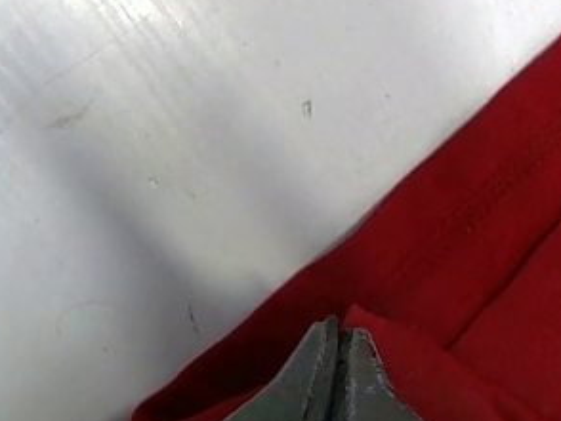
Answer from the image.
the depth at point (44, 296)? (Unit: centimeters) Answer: Close to 16.9cm.
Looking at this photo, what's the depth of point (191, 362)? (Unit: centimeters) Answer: Looks like 18.1cm.
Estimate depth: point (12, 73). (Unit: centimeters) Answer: Estimated at 15.8cm.
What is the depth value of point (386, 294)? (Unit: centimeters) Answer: Roughly 19.0cm.
